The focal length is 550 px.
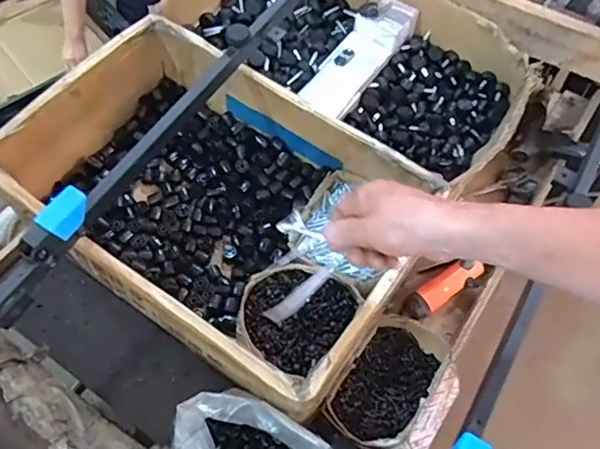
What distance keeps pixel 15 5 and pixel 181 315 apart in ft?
5.457

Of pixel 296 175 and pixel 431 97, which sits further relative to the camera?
pixel 431 97

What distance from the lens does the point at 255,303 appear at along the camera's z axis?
732 mm

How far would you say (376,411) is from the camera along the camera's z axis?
722 mm

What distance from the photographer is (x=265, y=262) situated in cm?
79.9

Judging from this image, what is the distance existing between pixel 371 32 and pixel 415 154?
230mm

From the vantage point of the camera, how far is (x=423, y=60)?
979 mm

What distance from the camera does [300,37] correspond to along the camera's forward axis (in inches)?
41.01

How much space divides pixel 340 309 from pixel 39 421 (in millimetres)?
373

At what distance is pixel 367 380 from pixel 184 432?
0.881ft

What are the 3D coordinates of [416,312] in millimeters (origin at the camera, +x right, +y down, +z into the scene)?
(177, 133, 826)

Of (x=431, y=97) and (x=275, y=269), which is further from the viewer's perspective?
(x=431, y=97)

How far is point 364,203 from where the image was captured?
0.530 m

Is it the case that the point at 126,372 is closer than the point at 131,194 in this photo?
Yes

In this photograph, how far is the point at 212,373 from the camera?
76.4 cm

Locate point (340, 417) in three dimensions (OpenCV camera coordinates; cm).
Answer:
(5.3, 25.3, 71.3)

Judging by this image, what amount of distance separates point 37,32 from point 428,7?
1379 millimetres

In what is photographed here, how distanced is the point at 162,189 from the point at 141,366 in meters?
0.275

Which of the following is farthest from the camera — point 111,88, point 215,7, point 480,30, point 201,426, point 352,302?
point 215,7

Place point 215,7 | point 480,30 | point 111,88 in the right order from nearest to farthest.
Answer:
1. point 111,88
2. point 480,30
3. point 215,7

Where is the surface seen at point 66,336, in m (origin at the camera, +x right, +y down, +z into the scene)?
(-0.331, 0.159, 0.781)

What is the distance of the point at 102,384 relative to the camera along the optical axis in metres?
0.773

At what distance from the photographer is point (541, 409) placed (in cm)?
176.7
